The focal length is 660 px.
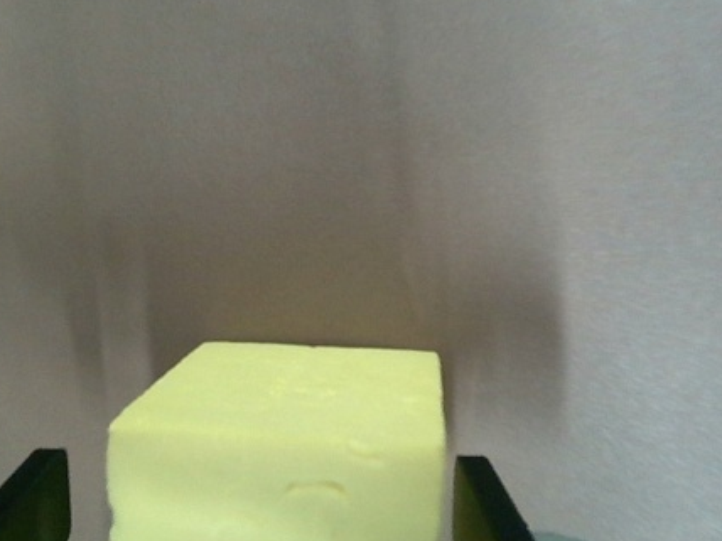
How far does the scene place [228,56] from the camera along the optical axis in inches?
6.50

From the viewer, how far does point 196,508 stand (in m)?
0.118

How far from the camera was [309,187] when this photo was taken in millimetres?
167

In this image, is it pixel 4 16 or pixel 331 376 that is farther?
pixel 4 16

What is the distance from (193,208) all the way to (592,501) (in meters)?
0.126

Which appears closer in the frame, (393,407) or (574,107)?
(393,407)

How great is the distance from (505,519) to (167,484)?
60 millimetres

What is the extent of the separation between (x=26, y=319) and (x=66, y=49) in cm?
8.1

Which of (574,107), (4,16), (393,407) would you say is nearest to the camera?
(393,407)

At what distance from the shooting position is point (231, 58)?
0.165 m

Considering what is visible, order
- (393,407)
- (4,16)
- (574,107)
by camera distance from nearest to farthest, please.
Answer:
(393,407) → (574,107) → (4,16)

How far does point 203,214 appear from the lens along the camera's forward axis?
174 millimetres

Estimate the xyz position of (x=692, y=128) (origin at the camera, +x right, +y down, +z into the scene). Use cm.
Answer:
(7.3, -3.2, 14.9)

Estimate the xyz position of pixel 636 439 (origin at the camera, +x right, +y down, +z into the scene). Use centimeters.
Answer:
(6.5, 4.0, 16.3)

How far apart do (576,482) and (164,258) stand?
0.121 meters

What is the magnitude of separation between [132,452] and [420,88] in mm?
104

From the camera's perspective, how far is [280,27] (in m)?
0.162

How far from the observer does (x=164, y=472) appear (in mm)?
119

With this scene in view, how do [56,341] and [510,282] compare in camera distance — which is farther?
[56,341]

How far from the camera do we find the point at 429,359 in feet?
0.530

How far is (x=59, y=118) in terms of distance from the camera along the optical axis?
0.177m

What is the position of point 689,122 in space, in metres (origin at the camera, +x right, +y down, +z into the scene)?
(0.072, -0.033, 0.149)

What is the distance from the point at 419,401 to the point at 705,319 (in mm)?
71
